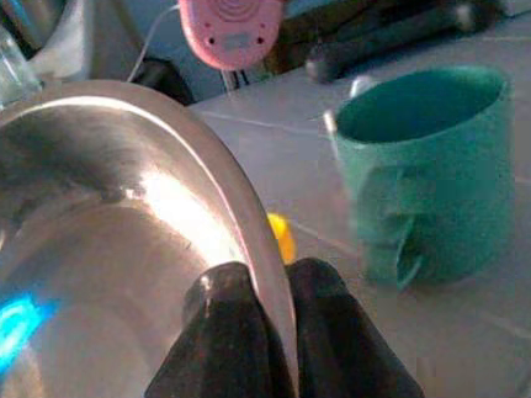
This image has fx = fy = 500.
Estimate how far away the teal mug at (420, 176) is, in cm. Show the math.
Actual size ≈ 7.6 cm
Edges: (343, 187), (513, 164)
Size in the image = sqrt((513 - 343)^2 + (187 - 164)^2) = 172 px
Distance = focal length * actual size / size in the image = 500 * 7.6 / 172 = 22.1 cm
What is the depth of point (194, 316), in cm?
7.9
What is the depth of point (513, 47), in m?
0.460
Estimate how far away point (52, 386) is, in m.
0.151
